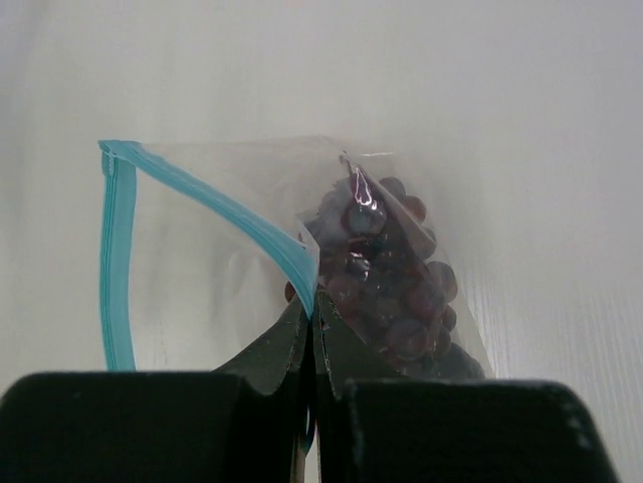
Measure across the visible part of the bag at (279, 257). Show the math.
Actual span ≈ 24.8 cm
Edges: (101, 259), (445, 257)
Span in the image = sqrt((445 - 101)^2 + (259 - 257)^2) = 344 px
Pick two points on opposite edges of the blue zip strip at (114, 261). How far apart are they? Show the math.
Actual span ≈ 2.1 cm
Edges: (100, 261), (129, 261)
Span in the image = 129 - 100 = 29 px
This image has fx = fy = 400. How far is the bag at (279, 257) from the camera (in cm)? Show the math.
Distance from the camera = focal length * actual span / span in the image = 400 * 24.8 / 344 = 28.8 cm
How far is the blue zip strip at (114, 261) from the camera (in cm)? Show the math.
Distance from the camera = focal length * actual span / span in the image = 400 * 2.1 / 29 = 29.0 cm
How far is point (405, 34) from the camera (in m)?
0.301
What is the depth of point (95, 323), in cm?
28.6
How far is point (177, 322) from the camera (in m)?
0.281
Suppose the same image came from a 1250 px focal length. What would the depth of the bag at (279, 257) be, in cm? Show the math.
Distance from the camera = focal length * actual span / span in the image = 1250 * 24.8 / 344 = 90.1 cm
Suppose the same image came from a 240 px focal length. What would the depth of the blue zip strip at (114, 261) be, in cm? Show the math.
Distance from the camera = focal length * actual span / span in the image = 240 * 2.1 / 29 = 17.4 cm
